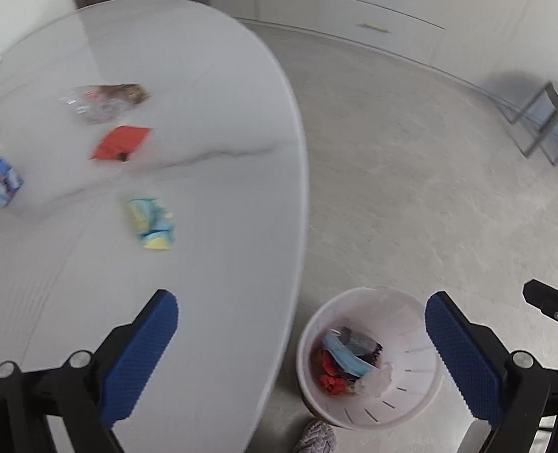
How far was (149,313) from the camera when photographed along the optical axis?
3.70 inches

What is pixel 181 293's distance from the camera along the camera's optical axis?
26.7 centimetres

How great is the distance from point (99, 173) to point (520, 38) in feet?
6.618

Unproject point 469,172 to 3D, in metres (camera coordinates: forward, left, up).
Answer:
(1.261, -0.917, 0.256)

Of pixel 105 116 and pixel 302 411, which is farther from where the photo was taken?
pixel 302 411

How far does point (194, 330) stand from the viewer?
0.828 feet

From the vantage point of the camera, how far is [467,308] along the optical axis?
97.6 centimetres

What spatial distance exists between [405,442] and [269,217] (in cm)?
96.6

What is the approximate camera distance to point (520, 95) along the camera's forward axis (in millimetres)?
1386

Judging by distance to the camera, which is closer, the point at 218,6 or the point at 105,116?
the point at 105,116

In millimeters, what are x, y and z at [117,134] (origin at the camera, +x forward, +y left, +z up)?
(320, 195, 107)

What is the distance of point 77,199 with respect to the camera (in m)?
0.310

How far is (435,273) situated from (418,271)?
7.8 centimetres

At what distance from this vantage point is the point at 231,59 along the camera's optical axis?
1.380ft

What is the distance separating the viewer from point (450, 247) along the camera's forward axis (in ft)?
3.577

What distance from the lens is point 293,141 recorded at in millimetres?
345

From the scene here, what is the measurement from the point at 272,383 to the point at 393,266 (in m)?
0.921

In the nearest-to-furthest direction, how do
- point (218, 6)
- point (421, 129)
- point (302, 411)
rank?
point (302, 411) < point (421, 129) < point (218, 6)

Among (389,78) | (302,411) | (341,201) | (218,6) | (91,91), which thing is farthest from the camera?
(218,6)

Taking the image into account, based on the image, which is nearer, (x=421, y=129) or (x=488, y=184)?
(x=488, y=184)

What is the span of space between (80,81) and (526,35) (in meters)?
2.022

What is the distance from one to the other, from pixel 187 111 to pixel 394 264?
0.924m

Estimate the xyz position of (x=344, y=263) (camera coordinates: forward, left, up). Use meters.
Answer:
(1.063, -0.228, -0.132)
